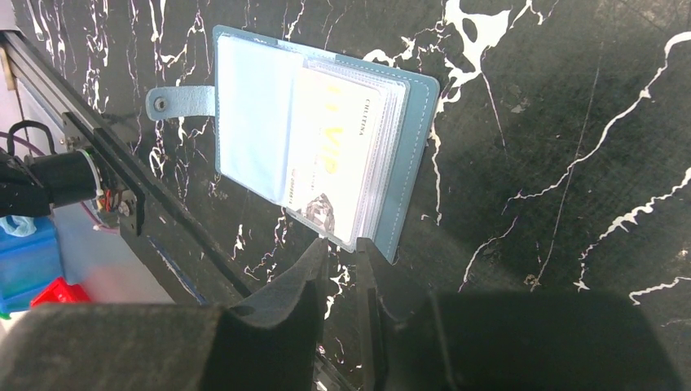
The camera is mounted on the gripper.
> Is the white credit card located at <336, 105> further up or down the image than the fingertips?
up
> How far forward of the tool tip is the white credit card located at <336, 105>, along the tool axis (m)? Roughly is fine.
0.08 m
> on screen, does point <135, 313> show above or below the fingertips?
below
